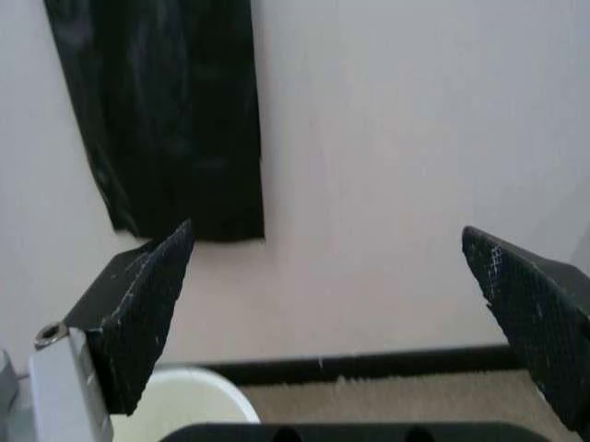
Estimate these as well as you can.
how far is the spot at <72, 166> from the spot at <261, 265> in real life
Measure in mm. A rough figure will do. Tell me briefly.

Approximately 386 millimetres.

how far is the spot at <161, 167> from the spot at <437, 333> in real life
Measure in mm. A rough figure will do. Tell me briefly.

Approximately 613 millimetres.

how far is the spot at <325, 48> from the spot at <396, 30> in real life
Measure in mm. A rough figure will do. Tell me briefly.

Approximately 117 millimetres.

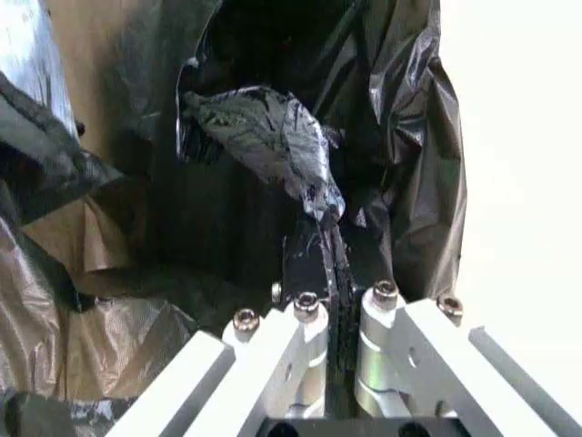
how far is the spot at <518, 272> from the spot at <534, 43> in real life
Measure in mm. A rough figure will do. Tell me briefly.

Approximately 132 millimetres.

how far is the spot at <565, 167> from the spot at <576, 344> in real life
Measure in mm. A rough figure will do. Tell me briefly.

Approximately 118 millimetres.

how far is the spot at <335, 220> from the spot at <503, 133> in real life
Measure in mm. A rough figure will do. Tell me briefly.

Approximately 183 millimetres.

